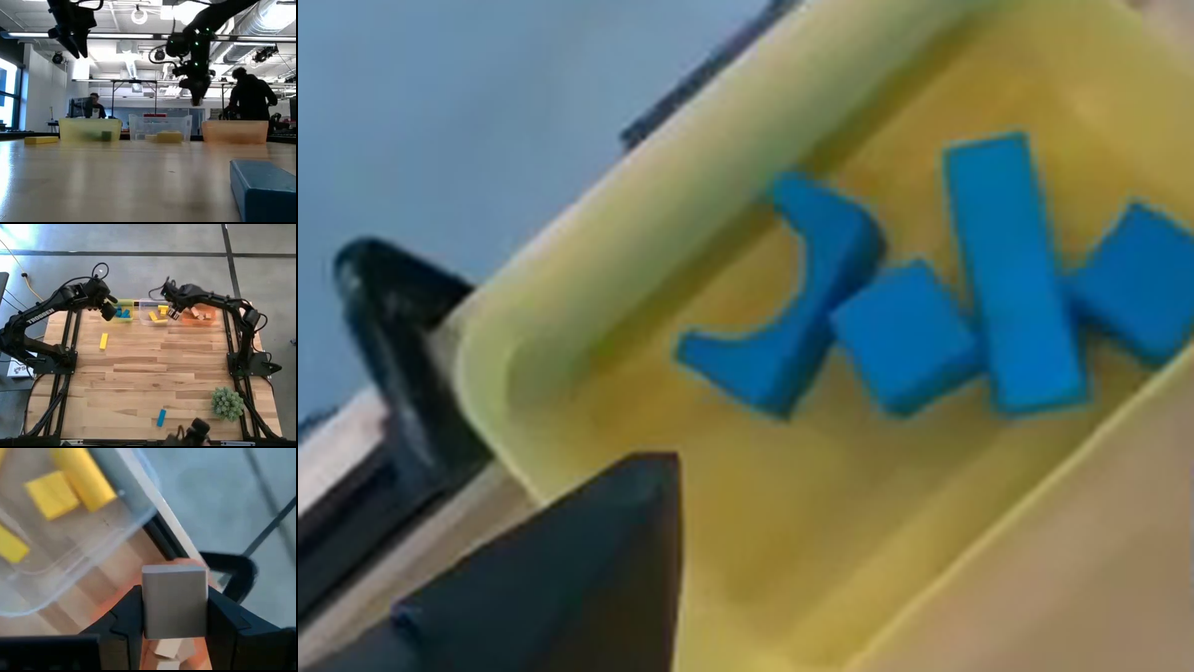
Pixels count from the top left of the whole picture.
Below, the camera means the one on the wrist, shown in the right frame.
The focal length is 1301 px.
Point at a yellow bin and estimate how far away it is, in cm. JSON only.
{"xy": [760, 530], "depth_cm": 36.1}
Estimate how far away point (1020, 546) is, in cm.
34.6
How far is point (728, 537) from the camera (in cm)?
36.2
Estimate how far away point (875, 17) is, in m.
0.343
